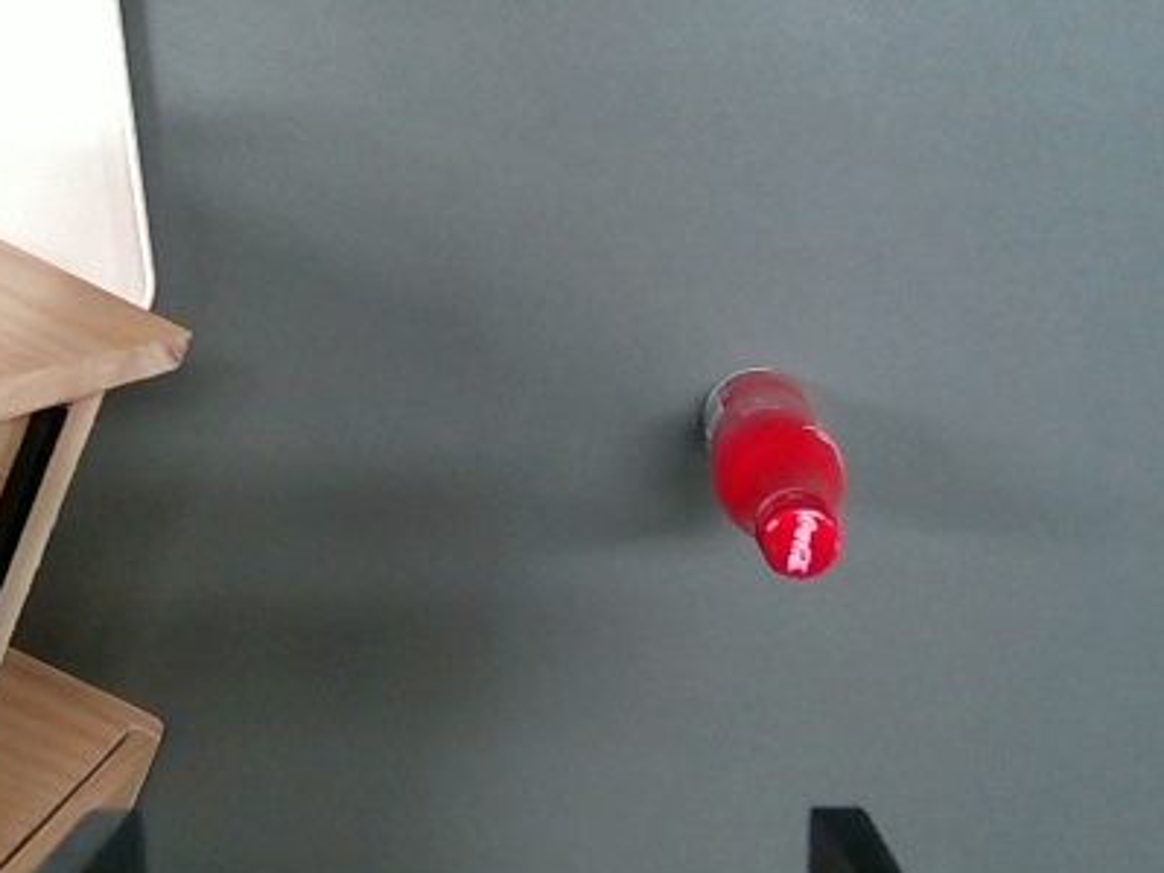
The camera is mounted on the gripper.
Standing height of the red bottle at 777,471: 19.1 centimetres
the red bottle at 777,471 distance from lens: 42.3 centimetres
